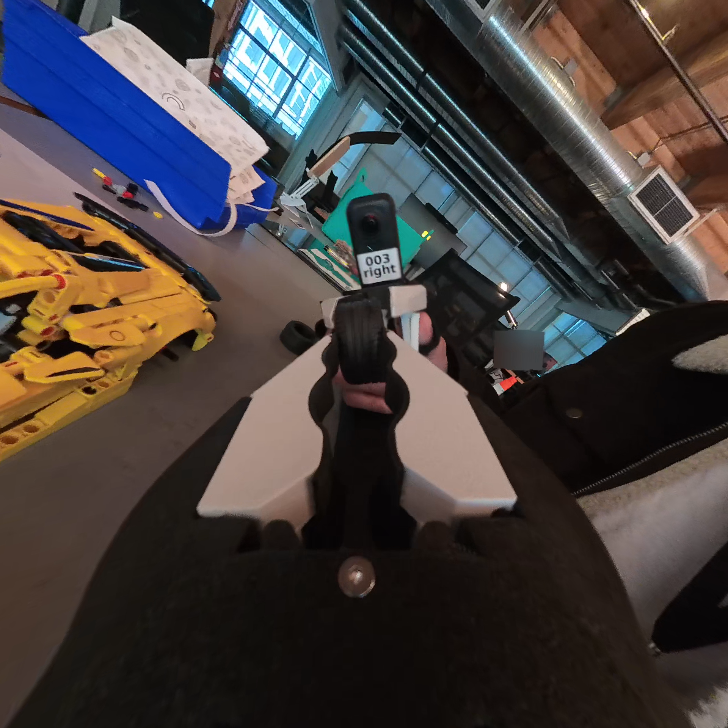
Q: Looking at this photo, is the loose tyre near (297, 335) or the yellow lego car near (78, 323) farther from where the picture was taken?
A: the loose tyre
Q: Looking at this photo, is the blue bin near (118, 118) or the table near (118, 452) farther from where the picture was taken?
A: the blue bin
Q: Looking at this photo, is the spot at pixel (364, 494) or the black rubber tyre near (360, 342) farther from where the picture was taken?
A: the spot at pixel (364, 494)
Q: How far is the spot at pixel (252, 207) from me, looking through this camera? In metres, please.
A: 0.533 metres
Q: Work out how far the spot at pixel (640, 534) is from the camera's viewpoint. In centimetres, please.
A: 23.1 centimetres
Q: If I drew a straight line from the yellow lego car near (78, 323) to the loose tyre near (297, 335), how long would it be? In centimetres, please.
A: 21.3 centimetres
